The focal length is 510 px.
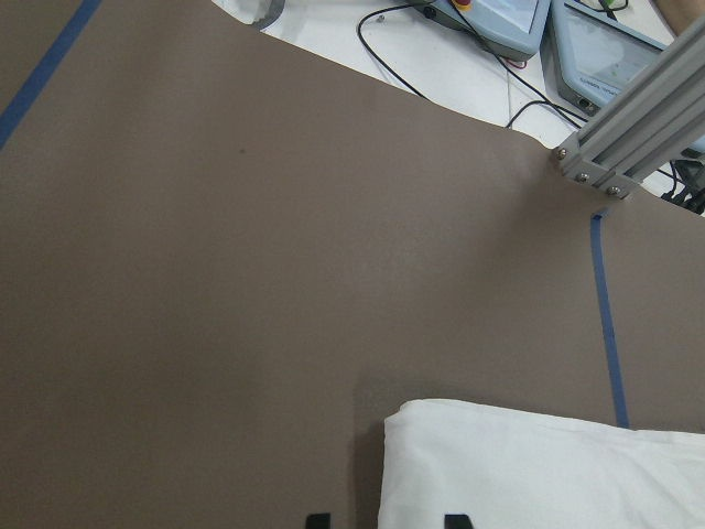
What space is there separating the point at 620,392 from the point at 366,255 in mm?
195

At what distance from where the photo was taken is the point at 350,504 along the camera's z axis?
24.5 centimetres

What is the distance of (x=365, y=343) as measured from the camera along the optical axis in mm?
289

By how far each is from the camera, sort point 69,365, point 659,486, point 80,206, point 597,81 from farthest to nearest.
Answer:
point 597,81
point 659,486
point 80,206
point 69,365

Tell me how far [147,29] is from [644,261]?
412 millimetres

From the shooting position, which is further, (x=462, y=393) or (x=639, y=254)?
(x=639, y=254)

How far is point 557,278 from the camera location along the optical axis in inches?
14.60

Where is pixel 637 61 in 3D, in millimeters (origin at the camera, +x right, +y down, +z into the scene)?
(435, -316, 781)

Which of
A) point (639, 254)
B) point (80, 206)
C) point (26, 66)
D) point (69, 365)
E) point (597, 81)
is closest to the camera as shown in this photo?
point (69, 365)

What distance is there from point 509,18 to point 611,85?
173 millimetres

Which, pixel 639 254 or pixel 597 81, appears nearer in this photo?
pixel 639 254

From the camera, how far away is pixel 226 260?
28.1cm

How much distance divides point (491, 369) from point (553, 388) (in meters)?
0.045

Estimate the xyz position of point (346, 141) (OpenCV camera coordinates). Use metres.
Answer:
(-0.005, -0.088, 0.357)

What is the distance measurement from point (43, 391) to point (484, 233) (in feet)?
0.919

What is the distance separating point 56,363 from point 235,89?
20.5 cm

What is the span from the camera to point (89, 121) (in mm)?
291

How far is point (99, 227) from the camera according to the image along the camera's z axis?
264 mm

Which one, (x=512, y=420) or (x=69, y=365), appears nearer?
(x=69, y=365)

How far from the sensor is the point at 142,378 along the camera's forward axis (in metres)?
0.237

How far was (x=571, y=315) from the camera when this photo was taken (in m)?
0.358

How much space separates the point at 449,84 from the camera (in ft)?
2.019

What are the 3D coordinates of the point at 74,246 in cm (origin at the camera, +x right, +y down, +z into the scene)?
(-13.9, -1.1, 25.4)
